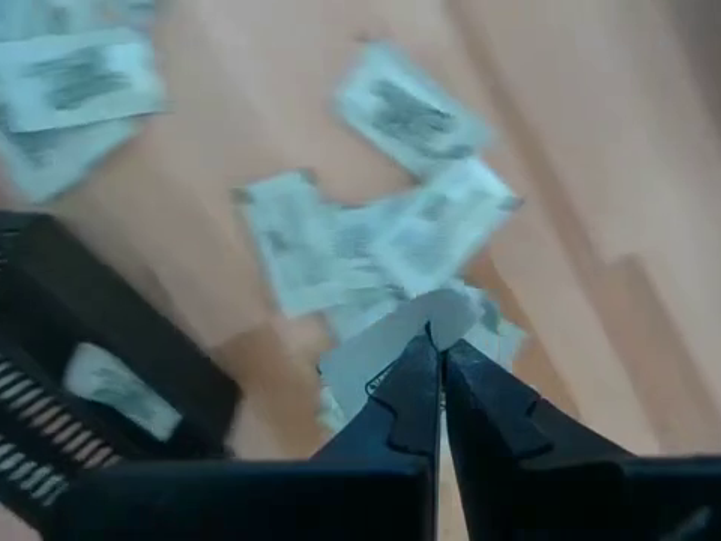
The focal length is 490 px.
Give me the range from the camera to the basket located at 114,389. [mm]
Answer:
267 mm
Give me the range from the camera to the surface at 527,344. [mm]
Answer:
222 mm
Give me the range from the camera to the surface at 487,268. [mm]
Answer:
215 mm
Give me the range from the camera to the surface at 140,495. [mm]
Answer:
37 mm
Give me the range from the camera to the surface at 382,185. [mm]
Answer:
212 mm
